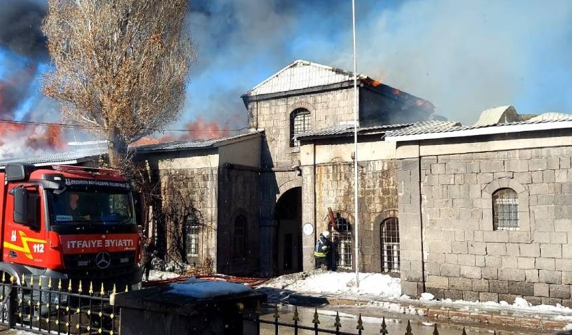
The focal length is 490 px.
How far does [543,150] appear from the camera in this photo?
1234cm

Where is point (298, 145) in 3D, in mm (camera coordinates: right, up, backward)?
(594, 991, -22234)

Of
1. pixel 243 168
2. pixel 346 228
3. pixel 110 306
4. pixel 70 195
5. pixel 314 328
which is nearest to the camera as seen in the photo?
pixel 314 328

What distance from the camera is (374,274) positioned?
639 inches

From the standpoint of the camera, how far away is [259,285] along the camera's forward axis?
52.1 ft

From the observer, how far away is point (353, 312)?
1230 cm

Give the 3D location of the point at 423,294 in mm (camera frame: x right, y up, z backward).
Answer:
(3837, -3540, -13555)

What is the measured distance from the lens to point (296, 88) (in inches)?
904

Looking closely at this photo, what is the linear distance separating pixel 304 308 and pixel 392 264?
471cm

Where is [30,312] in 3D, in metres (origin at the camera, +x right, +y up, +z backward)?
(-3.63, -2.07, -6.91)

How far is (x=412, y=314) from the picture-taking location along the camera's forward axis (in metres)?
12.3

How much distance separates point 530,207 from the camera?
488 inches

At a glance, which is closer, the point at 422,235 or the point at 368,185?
the point at 422,235

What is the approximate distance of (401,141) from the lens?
14.3 metres

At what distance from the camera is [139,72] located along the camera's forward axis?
20234 millimetres

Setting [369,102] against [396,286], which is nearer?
[396,286]

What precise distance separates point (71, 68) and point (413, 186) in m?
14.7

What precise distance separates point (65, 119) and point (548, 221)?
18683 millimetres

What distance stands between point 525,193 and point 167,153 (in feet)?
46.9

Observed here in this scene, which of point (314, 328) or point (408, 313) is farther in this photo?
point (408, 313)

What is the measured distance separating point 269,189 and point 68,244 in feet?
45.7

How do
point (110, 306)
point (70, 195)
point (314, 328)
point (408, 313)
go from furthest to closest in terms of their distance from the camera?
point (408, 313)
point (70, 195)
point (110, 306)
point (314, 328)

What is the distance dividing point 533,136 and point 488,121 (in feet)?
23.0
